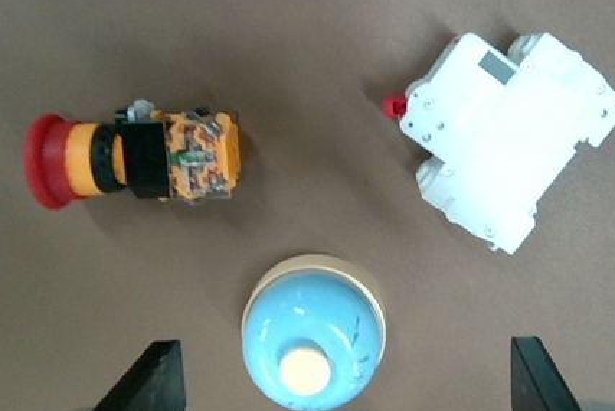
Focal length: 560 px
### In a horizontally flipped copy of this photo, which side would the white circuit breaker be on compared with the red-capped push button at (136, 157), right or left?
Left

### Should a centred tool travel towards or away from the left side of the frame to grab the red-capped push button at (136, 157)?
Towards

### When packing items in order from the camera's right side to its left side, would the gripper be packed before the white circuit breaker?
No

